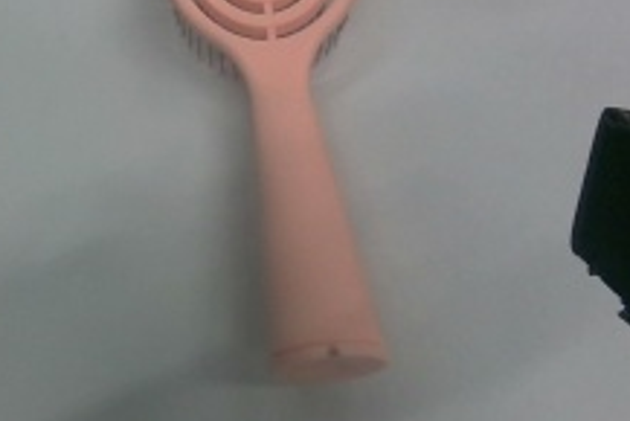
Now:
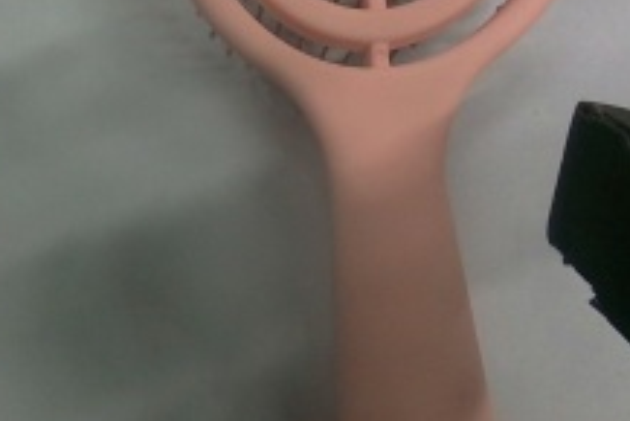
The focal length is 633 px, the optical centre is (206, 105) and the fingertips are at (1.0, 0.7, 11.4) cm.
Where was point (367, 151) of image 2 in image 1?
[267, 79]
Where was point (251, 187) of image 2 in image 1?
[214, 140]
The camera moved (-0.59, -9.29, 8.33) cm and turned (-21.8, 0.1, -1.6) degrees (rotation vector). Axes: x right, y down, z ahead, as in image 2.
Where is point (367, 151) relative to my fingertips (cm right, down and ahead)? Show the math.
Match in image 1: (267, 79)
Lens distortion: small
Without the rotation = (267, 79) rotated by (21.8, -0.1, 1.6) degrees = (276, -177)
Disparity in y = -177 - 151 = -328 px
Pixels from centre = -177 - 105 = -282 px
Depth = (focal length * move down - pixels from centre * move ahead) / disparity = (633 * (-9.29) - (-282) * 8.33) / (-328) = (-5880.57 - (-2349.06)) / (-328) = -3531.51 / (-328) = 10.8 cm
Right of the camera = (x - centre x) * depth / focal length = (367 - 206) * 10.8 / 633 = 2.7 cm
Down from the camera = (y - centre y) * depth / focal length = (151 - 105) * 10.8 / 633 = 0.8 cm
From the fingertips = (right, down, depth) - fingertips = (2.7, 0.8, 10.8) - (1.0, 0.7, 11.4) = (1.7, 0.1, -0.6) cm
Would the fingertips close on that exact spot? yes
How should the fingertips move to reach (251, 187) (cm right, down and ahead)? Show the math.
Match in image 1: (214, 140)
Lens distortion: small
Without the rotation = (214, 140) rotated by (21.8, -0.1, 1.6) degrees = (216, -108)
Disparity in y = -108 - 187 = -295 px
Pixels from centre = -108 - 105 = -213 px
Depth = (focal length * move down - pixels from centre * move ahead) / disparity = (633 * (-9.29) - (-213) * 8.33) / (-295) = (-5880.57 - (-1774.29)) / (-295) = -4106.28 / (-295) = 13.9 cm
Right of the camera = (x - centre x) * depth / focal length = (251 - 206) * 13.9 / 633 = 1.0 cm
Down from the camera = (y - centre y) * depth / focal length = (187 - 105) * 13.9 / 633 = 1.8 cm
From the fingertips = (right, down, depth) - fingertips = (1.0, 1.8, 13.9) - (1.0, 0.7, 11.4) = (0.0, 1.1, 2.5) cm
Would the fingertips close on that exact spot? no
